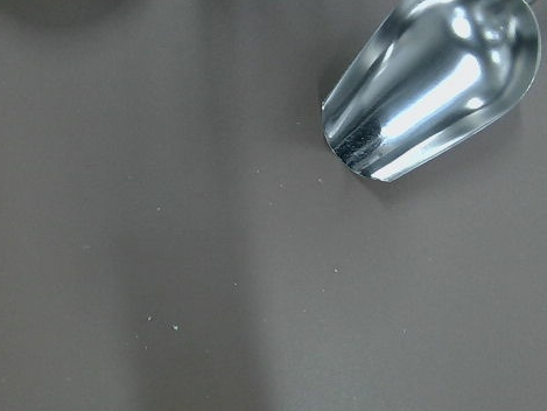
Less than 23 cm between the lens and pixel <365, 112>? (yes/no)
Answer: no
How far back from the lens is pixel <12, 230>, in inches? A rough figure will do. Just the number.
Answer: 15
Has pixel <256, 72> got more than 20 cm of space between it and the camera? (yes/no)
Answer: yes
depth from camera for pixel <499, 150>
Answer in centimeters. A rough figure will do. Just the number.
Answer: 36
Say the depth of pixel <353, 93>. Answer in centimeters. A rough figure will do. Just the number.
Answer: 35
